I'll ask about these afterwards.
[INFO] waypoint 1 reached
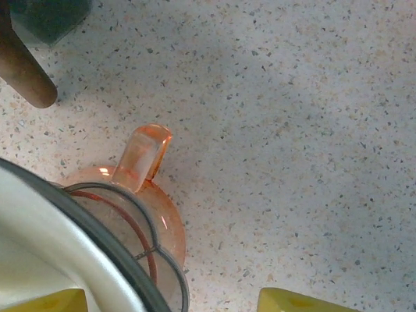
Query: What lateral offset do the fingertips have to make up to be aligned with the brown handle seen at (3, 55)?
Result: left: 0.074 m
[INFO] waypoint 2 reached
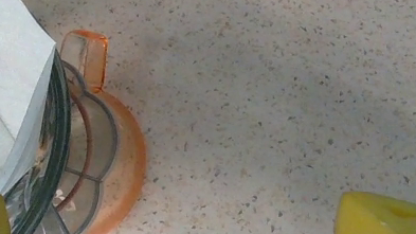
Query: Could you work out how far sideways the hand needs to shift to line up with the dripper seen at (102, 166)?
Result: left: 0.032 m
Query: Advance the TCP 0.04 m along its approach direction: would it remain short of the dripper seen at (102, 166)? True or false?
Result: true
